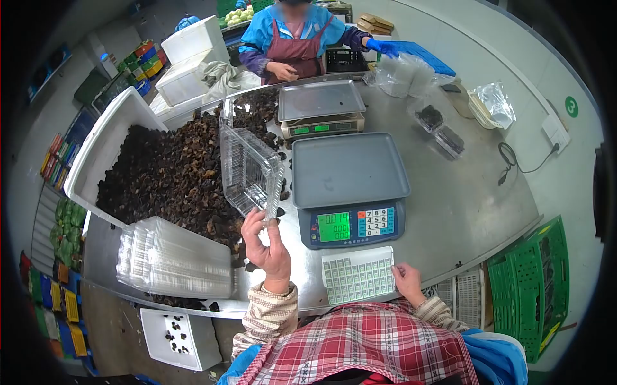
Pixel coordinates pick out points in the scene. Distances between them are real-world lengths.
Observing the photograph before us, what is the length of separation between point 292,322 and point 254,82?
1856 mm

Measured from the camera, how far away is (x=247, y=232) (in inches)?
12.24

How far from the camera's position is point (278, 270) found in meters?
0.327

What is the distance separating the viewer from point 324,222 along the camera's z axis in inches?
22.22

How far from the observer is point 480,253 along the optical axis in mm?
522

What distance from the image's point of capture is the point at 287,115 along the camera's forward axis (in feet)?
2.394

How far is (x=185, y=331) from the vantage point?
106.5 centimetres

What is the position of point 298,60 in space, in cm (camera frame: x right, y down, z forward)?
(-4.7, -70.3, 87.4)

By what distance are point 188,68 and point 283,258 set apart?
190.7cm

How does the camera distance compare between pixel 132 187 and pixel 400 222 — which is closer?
pixel 400 222

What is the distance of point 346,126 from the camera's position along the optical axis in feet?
2.446

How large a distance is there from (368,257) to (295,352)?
0.386 metres

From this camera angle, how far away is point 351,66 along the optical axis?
1.874 metres

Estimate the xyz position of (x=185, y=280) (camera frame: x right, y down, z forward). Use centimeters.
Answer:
(-29.1, 21.0, 37.2)

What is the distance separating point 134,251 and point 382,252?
689 mm

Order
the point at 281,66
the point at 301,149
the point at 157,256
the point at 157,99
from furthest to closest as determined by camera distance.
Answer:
1. the point at 157,99
2. the point at 281,66
3. the point at 301,149
4. the point at 157,256

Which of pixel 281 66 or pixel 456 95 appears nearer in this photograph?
pixel 281 66

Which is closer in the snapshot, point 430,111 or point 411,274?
point 411,274

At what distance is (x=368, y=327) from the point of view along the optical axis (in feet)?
0.806

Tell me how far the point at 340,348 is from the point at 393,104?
1.084m

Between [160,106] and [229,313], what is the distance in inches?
90.40

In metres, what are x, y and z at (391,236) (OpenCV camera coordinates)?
(0.261, 0.137, 0.566)

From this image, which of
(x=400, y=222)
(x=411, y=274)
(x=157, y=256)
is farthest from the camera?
(x=400, y=222)
